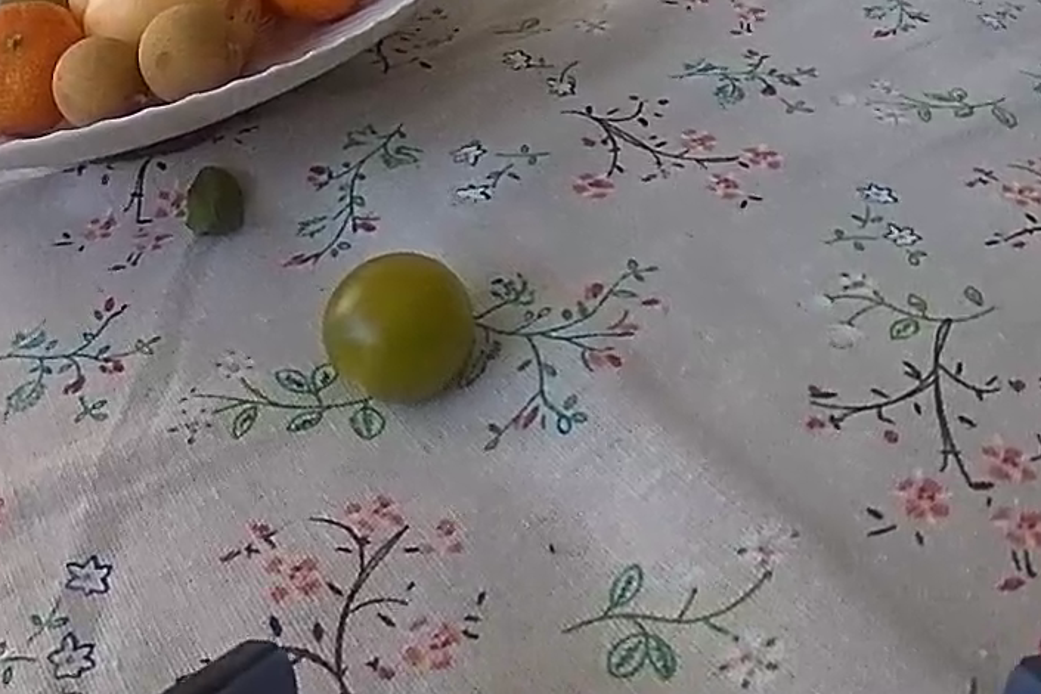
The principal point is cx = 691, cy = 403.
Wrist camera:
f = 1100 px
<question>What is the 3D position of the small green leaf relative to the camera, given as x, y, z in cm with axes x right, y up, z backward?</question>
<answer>[-11.0, 5.2, -26.1]</answer>
